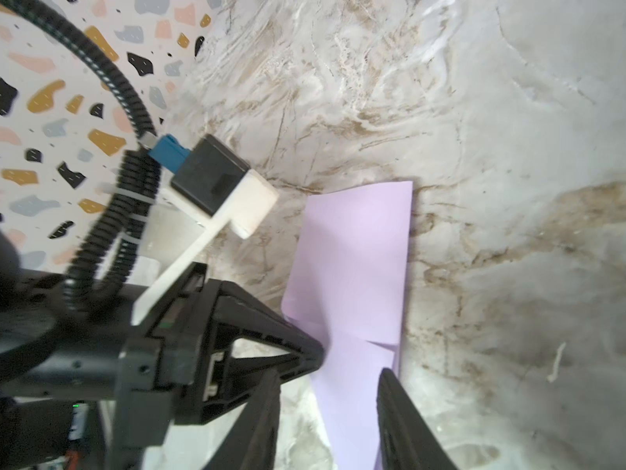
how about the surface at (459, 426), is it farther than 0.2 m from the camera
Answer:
no
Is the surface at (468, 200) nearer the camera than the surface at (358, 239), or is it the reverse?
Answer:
Pretty sure it's the surface at (468, 200).
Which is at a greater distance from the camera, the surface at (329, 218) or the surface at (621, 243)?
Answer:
The surface at (329, 218) is more distant.
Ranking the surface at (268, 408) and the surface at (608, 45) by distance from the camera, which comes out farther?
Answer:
It's the surface at (608, 45).
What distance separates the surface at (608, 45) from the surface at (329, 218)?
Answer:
roughly 0.190 m
